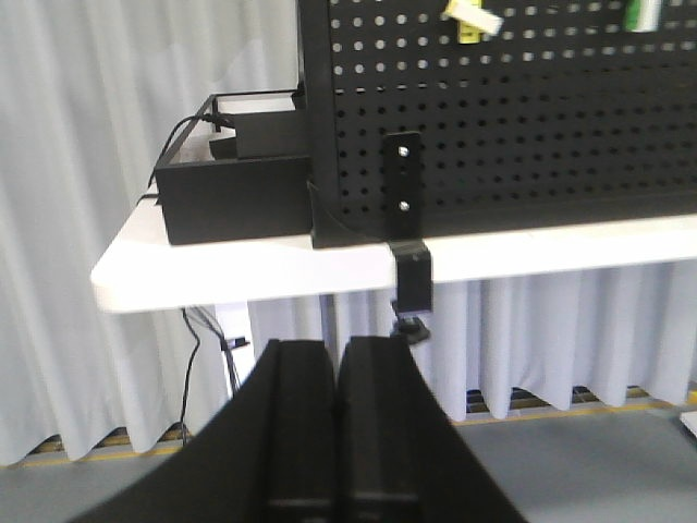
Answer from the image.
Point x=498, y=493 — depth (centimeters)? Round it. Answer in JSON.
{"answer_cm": 7}

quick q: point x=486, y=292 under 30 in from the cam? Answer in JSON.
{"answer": false}

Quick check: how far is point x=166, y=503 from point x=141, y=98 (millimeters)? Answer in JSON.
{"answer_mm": 1124}

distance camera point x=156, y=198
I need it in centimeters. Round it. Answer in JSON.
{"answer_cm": 59}

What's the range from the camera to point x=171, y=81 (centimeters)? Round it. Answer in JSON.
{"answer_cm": 112}

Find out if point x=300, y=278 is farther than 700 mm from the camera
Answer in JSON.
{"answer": false}

